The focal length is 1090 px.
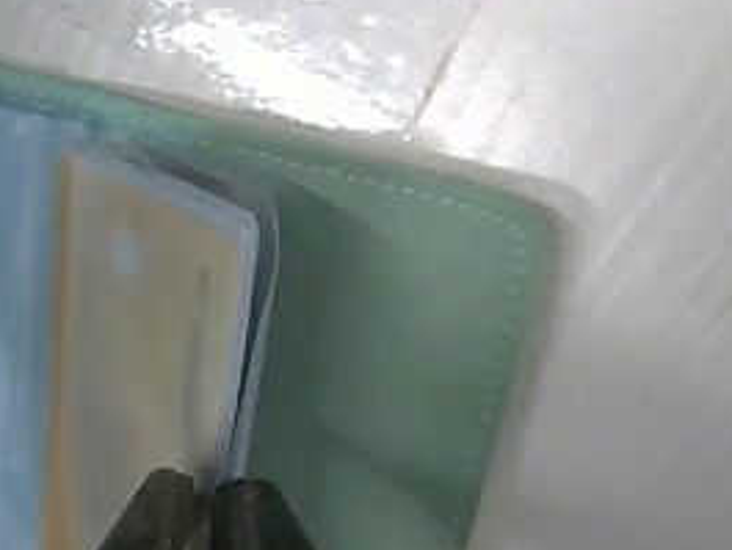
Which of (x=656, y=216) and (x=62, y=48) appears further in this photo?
(x=62, y=48)

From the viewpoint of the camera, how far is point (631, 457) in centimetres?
16.8

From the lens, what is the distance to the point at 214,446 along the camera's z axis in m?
0.174

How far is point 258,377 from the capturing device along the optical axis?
0.591ft

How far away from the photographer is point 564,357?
6.60 inches

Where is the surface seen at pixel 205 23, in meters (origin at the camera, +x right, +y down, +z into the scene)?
(-0.026, -0.040, 0.174)

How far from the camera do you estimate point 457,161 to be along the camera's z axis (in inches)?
6.54

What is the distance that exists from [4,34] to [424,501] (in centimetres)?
10.7

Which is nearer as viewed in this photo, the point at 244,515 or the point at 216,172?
the point at 244,515

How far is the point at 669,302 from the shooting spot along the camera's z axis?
161 mm

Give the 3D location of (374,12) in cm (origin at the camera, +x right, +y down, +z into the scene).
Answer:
(0.1, -3.9, 16.5)

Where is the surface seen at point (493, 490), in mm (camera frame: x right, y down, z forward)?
(20, 35, 175)

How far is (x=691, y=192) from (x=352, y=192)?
0.049 meters

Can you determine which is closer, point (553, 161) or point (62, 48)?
point (553, 161)

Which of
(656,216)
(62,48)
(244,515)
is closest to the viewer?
(244,515)

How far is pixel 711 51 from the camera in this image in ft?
0.498

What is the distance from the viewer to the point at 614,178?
160 mm

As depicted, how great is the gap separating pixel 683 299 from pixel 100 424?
99mm

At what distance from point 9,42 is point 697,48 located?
11.1cm

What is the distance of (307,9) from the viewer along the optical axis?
0.168 m

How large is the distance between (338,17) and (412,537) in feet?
0.275

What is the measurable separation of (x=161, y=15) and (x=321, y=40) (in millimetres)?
28

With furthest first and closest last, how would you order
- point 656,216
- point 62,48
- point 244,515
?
point 62,48 → point 656,216 → point 244,515
